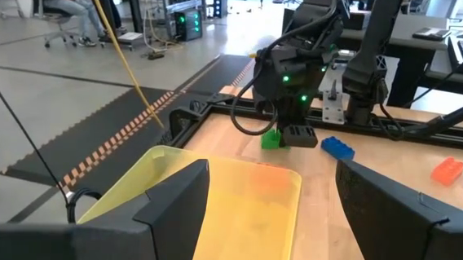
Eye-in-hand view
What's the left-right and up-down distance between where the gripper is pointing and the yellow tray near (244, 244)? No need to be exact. 16 mm left, 221 mm down.
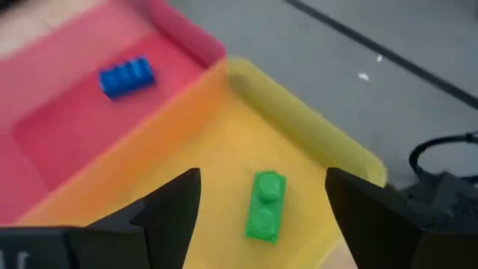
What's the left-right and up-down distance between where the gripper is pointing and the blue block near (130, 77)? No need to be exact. 147 mm left, 19 mm up.
